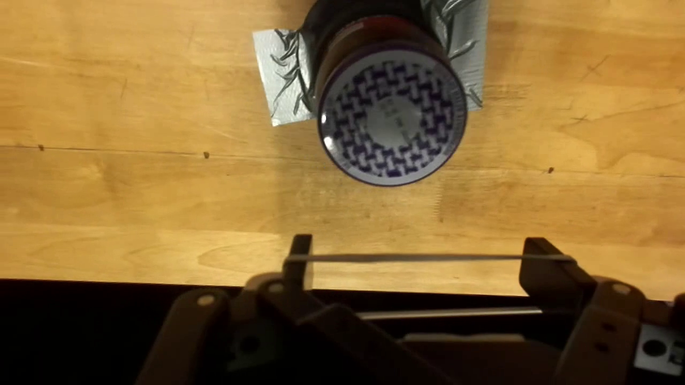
- the rubber elastic at pixel (406,259) / the round lid at pixel (394,115) distance (mm): 222
- the desk at pixel (134,213) / point (183,146) distance (mm): 87
- point (115,193) / point (426,225) distance (mm): 277
- point (193,259) / point (183,102) distance (mm): 155
- point (85,50) / point (455,294) distance (mm): 387
- the round lid at pixel (394,115) range from camera (mm): 176
- measured depth of the rubber elastic at pixel (406,259) (mm): 372
- camera range to the desk at pixel (134,213) (mm): 354
